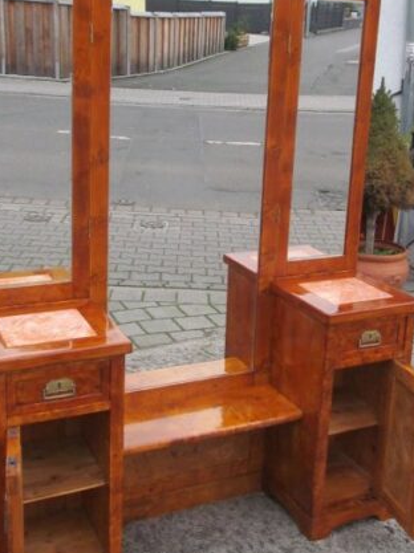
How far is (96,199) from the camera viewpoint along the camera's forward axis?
9.64 feet

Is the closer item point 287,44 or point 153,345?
point 287,44

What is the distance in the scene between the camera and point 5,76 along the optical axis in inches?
111

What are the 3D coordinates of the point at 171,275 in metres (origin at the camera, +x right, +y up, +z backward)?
(-0.27, 0.01, -5.96)

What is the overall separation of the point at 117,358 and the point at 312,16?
1.63m

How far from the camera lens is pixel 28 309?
2961 mm

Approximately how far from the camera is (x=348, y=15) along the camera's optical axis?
329 cm

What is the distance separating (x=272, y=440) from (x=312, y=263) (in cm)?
82

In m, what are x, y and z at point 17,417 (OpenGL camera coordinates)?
(-0.62, -0.46, -2.60)

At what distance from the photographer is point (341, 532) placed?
3.37 metres

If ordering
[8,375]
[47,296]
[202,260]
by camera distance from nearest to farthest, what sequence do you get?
[8,375], [47,296], [202,260]

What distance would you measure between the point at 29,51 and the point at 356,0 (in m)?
1.40

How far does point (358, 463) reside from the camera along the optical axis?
3.56 m

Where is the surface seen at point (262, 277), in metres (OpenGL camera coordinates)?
(0.24, 0.00, -3.40)

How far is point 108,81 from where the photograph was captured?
2.82 meters

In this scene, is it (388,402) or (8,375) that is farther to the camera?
(388,402)

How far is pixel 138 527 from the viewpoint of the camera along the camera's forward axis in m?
3.36

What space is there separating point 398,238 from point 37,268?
4652 mm

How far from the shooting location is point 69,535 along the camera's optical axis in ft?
10.0

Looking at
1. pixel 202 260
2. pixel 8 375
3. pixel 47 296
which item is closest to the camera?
pixel 8 375

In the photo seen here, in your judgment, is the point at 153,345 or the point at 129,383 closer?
the point at 129,383

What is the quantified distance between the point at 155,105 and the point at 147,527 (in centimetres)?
178

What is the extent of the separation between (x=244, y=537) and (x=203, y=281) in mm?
2970
